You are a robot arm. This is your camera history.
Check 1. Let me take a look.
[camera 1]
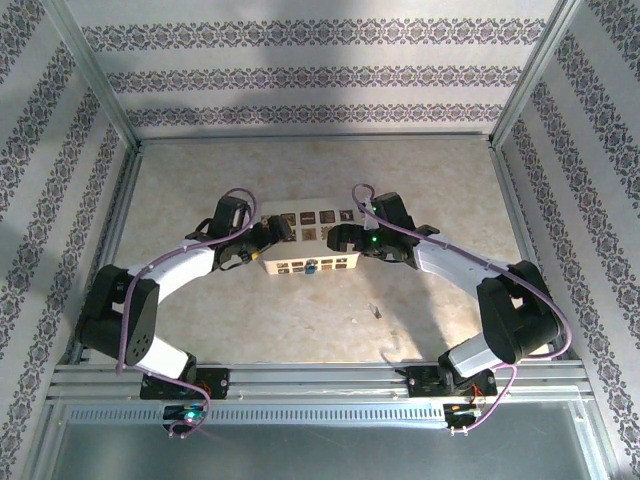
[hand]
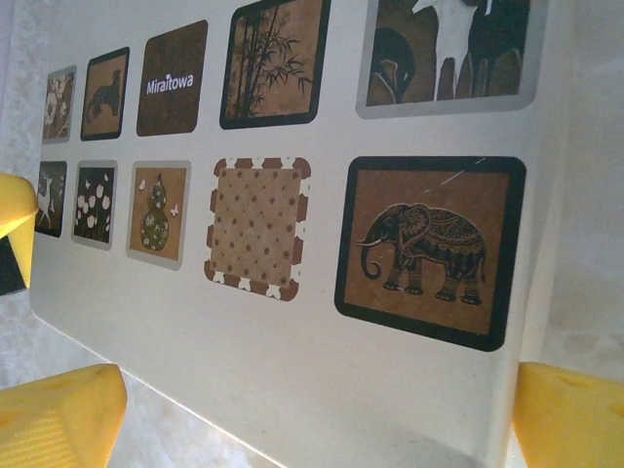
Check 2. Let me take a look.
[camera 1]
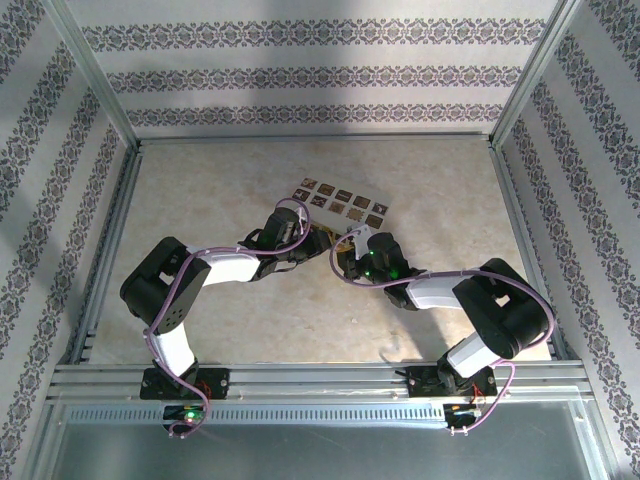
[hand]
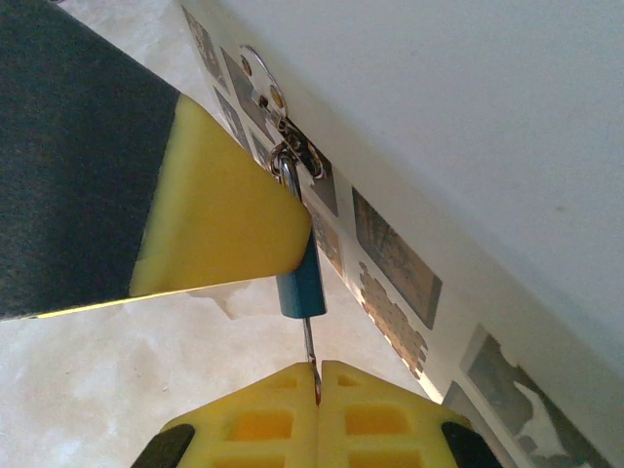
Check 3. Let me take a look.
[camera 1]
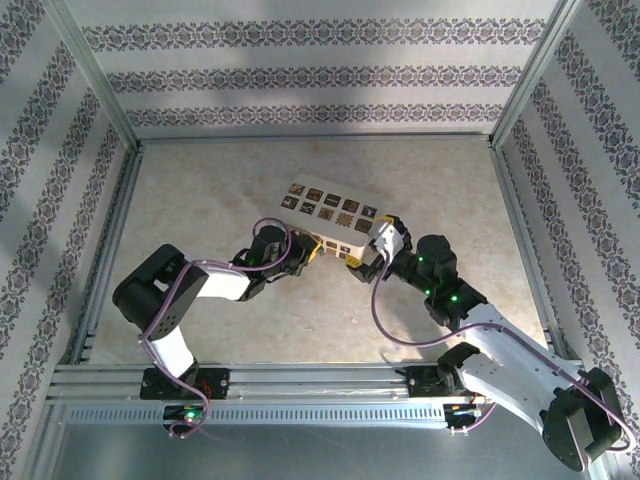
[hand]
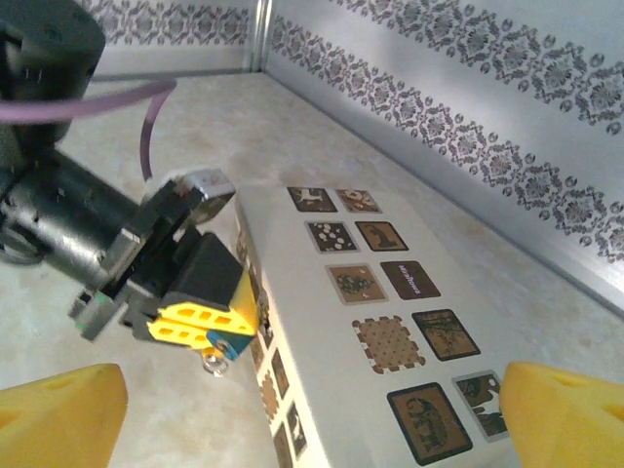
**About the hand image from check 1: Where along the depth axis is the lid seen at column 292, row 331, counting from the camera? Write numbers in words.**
ten centimetres

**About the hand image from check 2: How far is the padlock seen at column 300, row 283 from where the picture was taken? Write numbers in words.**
nine centimetres

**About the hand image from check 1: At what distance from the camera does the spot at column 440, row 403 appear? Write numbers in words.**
eight centimetres

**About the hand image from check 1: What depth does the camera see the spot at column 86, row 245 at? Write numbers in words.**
seventeen centimetres

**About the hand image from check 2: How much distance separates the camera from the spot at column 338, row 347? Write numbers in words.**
fifteen centimetres

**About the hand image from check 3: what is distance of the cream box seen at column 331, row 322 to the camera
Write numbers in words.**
twenty-five centimetres

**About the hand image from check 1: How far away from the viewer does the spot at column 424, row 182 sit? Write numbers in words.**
eight centimetres

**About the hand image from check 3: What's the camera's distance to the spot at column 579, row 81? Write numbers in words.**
forty-six centimetres

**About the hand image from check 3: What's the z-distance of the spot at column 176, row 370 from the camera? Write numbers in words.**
twenty-nine centimetres

